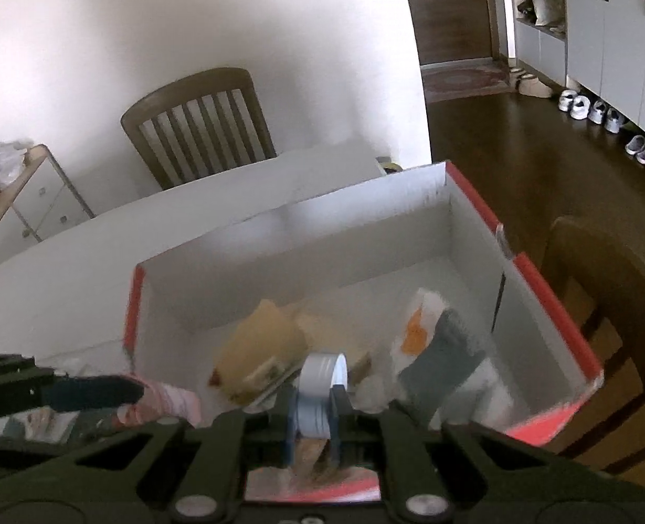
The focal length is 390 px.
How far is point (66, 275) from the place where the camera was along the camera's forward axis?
51.0 cm

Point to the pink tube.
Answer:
(170, 400)

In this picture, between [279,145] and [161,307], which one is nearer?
[161,307]

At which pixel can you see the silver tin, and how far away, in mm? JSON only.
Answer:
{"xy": [319, 390], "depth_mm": 127}

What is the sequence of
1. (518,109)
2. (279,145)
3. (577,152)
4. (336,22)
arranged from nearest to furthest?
1. (336,22)
2. (279,145)
3. (577,152)
4. (518,109)

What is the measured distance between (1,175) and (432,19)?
250.9 cm

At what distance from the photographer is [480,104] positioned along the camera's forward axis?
2003 mm

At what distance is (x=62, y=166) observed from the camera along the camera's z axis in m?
1.119

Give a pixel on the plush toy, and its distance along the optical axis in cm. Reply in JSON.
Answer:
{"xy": [259, 348], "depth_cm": 25.5}

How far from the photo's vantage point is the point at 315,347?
0.921 ft

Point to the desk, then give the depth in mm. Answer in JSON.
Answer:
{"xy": [60, 269], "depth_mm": 527}

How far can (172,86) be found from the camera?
3.248 feet

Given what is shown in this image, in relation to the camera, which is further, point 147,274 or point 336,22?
point 336,22

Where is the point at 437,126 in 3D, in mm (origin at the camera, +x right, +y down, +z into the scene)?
(604, -726, 1922)

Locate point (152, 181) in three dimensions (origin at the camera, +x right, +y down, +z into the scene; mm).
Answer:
(-576, -286, 1235)

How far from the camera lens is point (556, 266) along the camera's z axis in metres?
0.355

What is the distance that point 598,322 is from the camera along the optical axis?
32.8 cm

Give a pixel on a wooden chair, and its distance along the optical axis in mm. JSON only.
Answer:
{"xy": [201, 123], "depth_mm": 1106}

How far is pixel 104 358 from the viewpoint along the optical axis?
1.225ft

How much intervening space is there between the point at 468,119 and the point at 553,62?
29.47 inches

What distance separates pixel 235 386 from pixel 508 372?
197 mm

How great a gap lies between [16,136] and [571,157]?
225.5 cm
